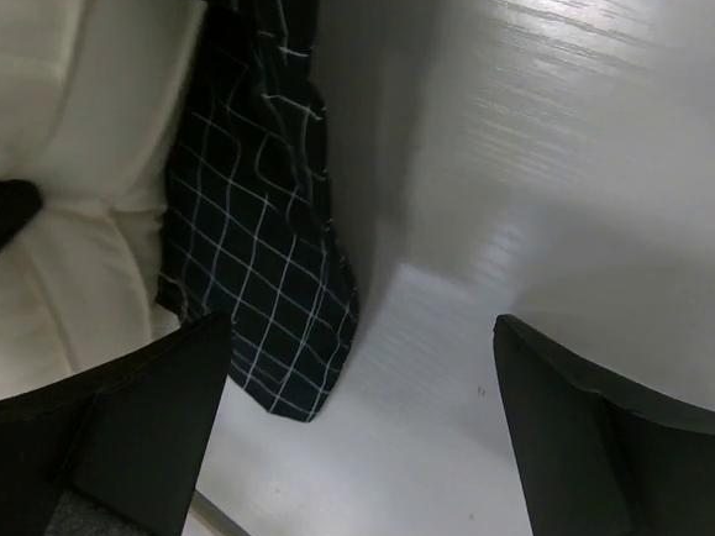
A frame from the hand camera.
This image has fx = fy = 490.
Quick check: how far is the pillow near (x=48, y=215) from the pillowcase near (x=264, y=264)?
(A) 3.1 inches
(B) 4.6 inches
A
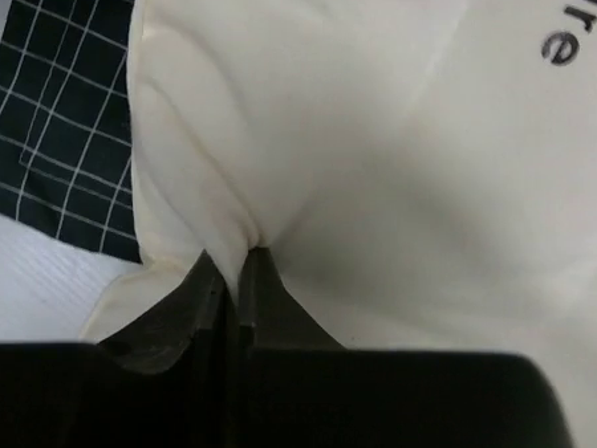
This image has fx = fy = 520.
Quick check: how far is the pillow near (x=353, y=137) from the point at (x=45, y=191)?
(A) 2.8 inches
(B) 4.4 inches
B
